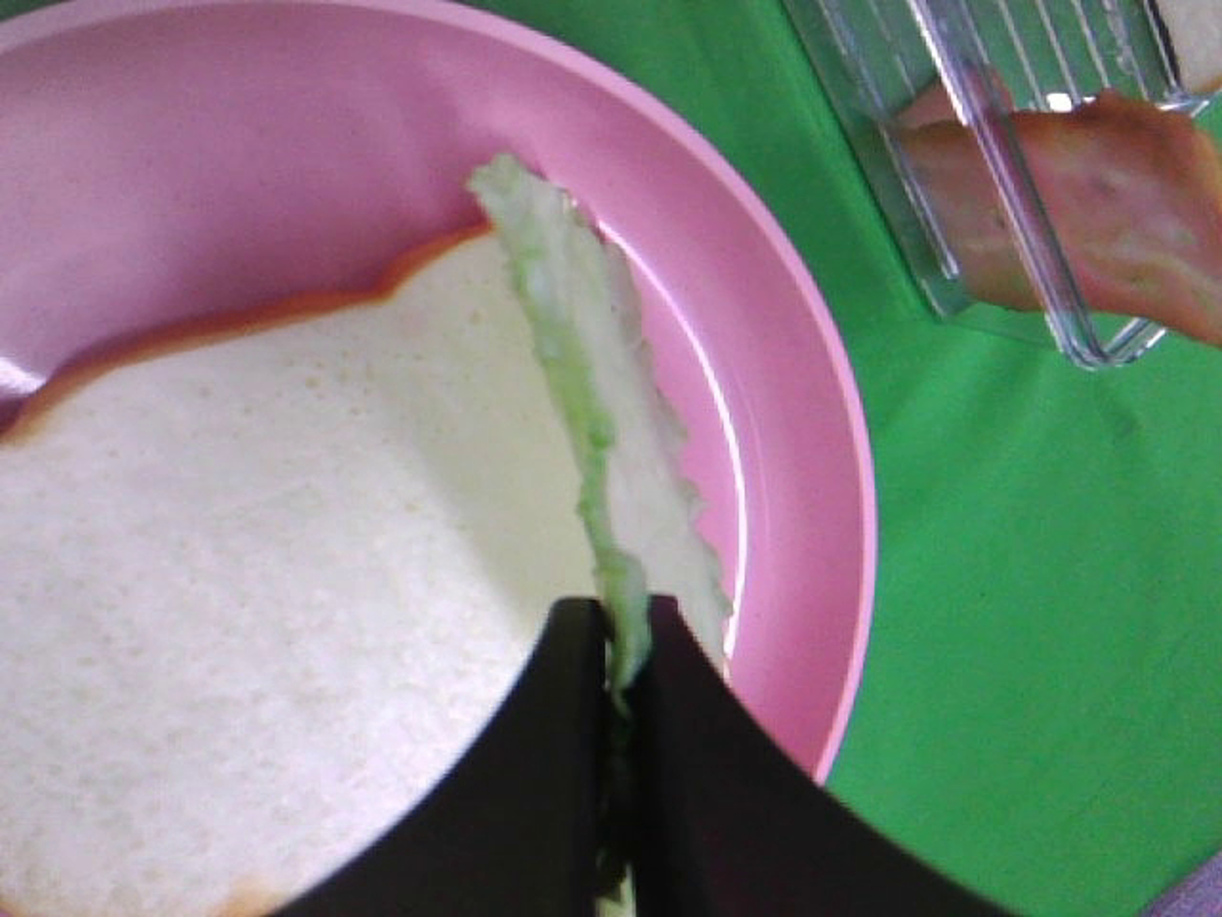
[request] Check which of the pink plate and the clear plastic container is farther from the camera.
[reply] The more distant is the clear plastic container.
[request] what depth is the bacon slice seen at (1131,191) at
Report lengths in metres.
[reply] The camera is 0.153 m from the bacon slice seen at (1131,191).
